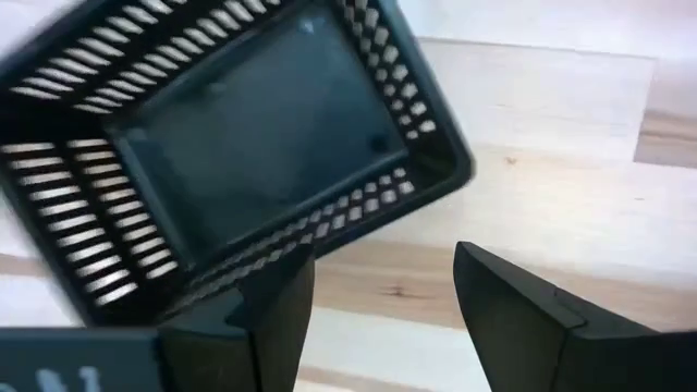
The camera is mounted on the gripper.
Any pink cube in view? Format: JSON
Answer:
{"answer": false}
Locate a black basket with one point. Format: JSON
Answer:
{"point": [252, 143]}
